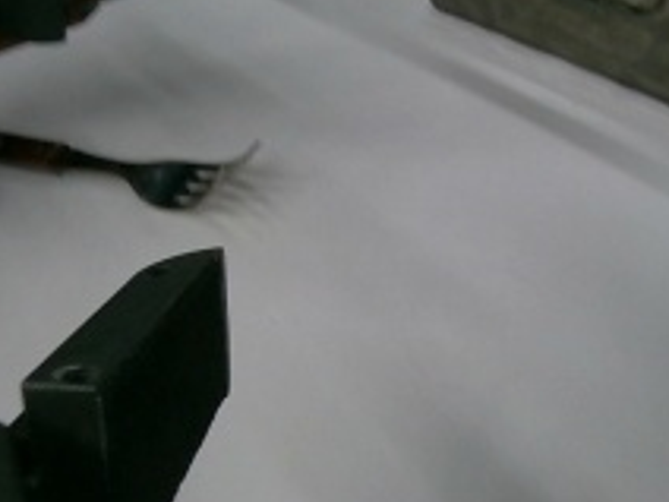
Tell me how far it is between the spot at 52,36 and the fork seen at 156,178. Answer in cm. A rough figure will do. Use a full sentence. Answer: Between the spot at 52,36 and the fork seen at 156,178, the distance is 6cm.
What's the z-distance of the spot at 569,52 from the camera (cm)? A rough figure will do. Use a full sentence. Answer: The spot at 569,52 has a depth from the camera of 23cm.
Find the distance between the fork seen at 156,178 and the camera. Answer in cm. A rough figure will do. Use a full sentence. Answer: The camera is separated from the fork seen at 156,178 by 26cm.
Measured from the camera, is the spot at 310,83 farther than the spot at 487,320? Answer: Yes.
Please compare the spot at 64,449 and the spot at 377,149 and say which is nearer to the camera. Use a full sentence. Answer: Of the spot at 64,449 and the spot at 377,149, nearest the camera position is the spot at 64,449.
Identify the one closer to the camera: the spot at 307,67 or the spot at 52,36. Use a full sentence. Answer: Checking the spot at 307,67 against the spot at 52,36, the one with less depth is the spot at 52,36.
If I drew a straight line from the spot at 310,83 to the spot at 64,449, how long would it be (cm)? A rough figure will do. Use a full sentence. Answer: Between the spot at 310,83 and the spot at 64,449, the distance is 23cm.
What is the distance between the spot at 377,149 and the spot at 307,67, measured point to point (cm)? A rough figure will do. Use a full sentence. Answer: The segment joining the spot at 377,149 and the spot at 307,67 has a length of 7cm.
